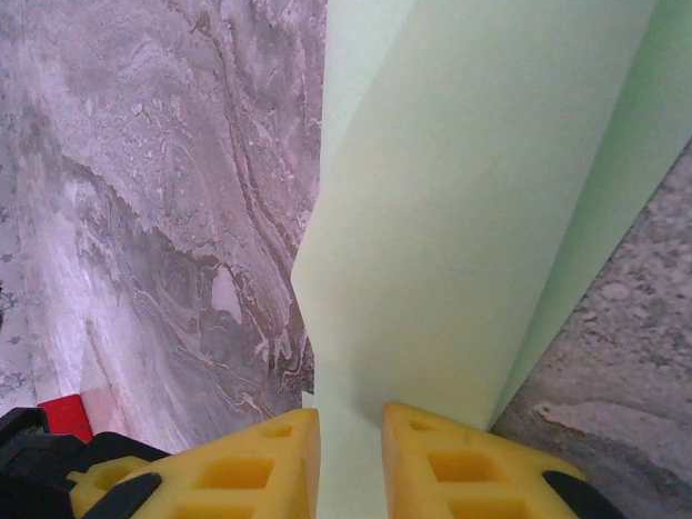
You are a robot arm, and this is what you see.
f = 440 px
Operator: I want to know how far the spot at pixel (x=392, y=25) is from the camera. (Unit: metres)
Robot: 0.09 metres.
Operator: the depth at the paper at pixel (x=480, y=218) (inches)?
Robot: 3 inches.
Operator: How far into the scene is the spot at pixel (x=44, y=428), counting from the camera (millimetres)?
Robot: 156 millimetres.
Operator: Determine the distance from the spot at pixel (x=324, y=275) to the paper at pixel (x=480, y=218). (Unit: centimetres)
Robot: 4 centimetres.
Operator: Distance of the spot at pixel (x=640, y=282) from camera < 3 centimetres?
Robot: No.
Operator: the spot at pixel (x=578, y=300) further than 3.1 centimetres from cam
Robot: Yes.
